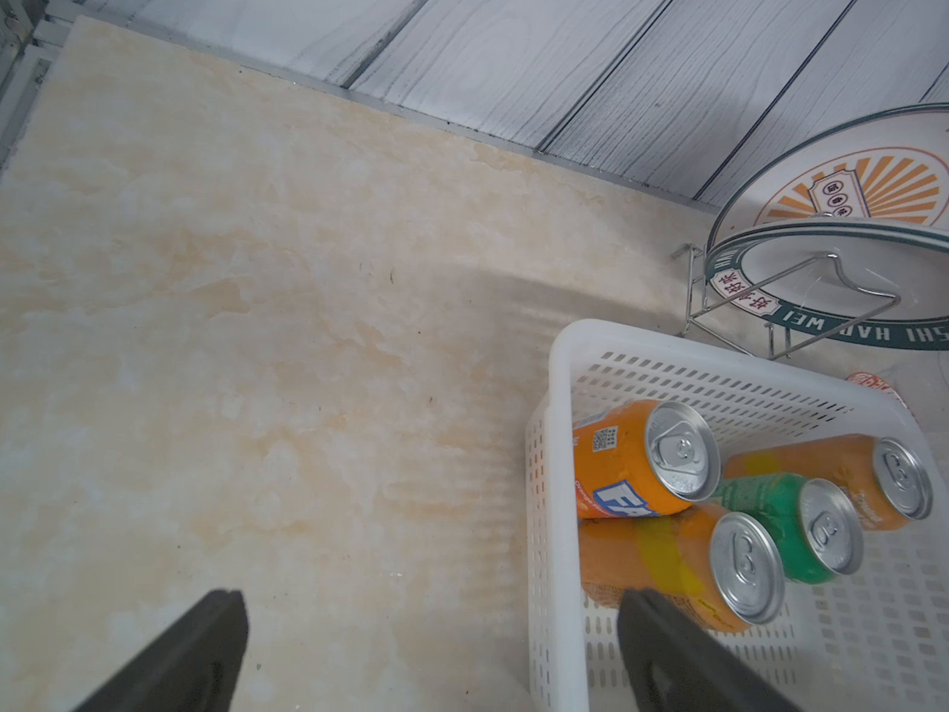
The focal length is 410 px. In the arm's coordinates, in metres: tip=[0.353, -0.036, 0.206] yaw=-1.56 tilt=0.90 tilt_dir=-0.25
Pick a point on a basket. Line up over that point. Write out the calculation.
Basket: pixel (876, 640)
Going straight down, the gripper lands at: (329, 565)
Gap right in the image: about 0.416 m
Gap up in the image: about -0.055 m
Image right, in the arm's axes = (cos(yaw), sin(yaw)) = (cos(-1.56), sin(-1.56)) = (0.011, -1.000)
Image up, in the arm's axes = (-sin(yaw), cos(yaw)) = (1.000, 0.011)
Move = gap right * image right + gap up * image up = 0.416 * (0.011, -1.000) + (-0.055) * (1.000, 0.011) = (-0.050, -0.417) m
New position = tip + move = (0.353, -0.036) + (-0.050, -0.417) = (0.303, -0.453) m
Distance to move = sqrt((-0.050)^2 + (-0.417)^2) = 0.420 m
Lined up already (within 0.02 m)? 0.420 >= 0.02, so no
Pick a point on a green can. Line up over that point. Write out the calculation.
Green can: pixel (803, 509)
Going straight down, the gripper lands at: (329, 565)
Gap right in the image: about 0.272 m
Gap up in the image: about 0.029 m
Image right, in the arm's axes = (cos(yaw), sin(yaw)) = (cos(-1.56), sin(-1.56)) = (0.011, -1.000)
Image up, in the arm's axes = (-sin(yaw), cos(yaw)) = (1.000, 0.011)
Move = gap right * image right + gap up * image up = 0.272 * (0.011, -1.000) + 0.029 * (1.000, 0.011) = (0.032, -0.272) m
New position = tip + move = (0.353, -0.036) + (0.032, -0.272) = (0.385, -0.308) m
Distance to move = sqrt(0.032^2 + (-0.272)^2) = 0.274 m
Lined up already (within 0.02 m)? 0.274 >= 0.02, so no
